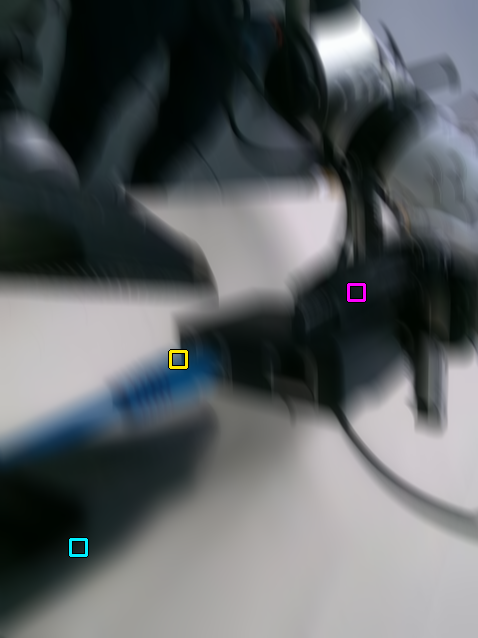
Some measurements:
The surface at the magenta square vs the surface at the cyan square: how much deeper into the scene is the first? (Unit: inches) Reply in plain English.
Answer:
Approximately 2.4 inches.
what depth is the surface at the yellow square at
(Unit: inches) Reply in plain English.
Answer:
Roughly 4.5 inches.
